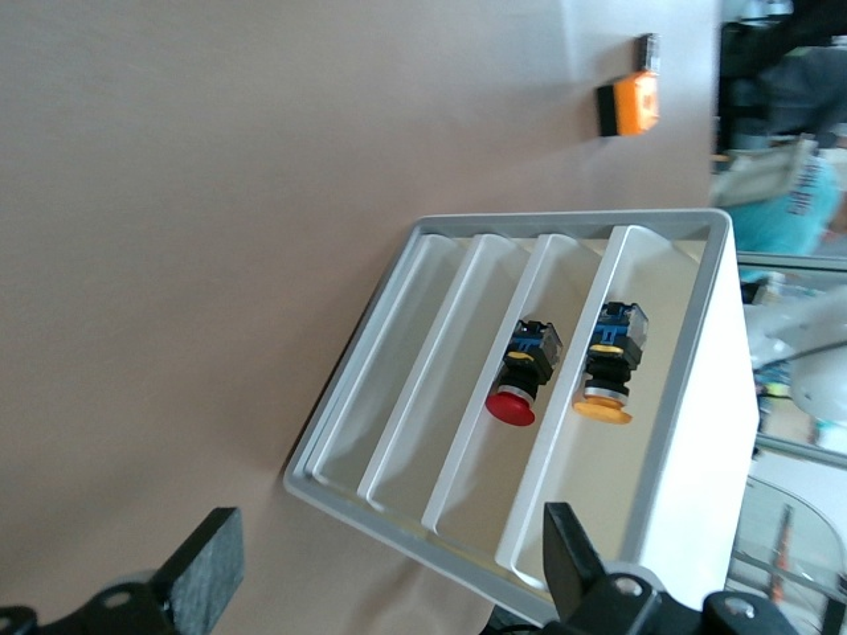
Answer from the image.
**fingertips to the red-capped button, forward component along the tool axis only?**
21.0 cm

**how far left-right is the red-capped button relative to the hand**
right: 6.8 cm

